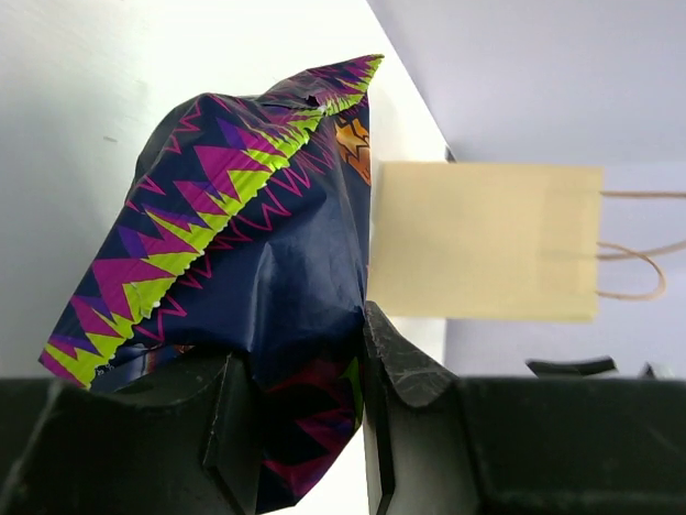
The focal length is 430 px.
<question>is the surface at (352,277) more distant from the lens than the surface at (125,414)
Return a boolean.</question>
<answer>true</answer>
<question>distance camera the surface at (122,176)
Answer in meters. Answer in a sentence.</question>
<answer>I'd say 0.258 meters.</answer>
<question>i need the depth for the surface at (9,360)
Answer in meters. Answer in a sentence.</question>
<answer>That's 0.206 meters.</answer>
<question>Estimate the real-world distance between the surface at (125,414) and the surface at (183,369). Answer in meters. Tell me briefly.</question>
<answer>roughly 0.041 meters</answer>
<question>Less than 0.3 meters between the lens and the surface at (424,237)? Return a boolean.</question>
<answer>false</answer>
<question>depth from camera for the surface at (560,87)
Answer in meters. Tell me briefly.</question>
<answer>Looks like 0.719 meters.</answer>
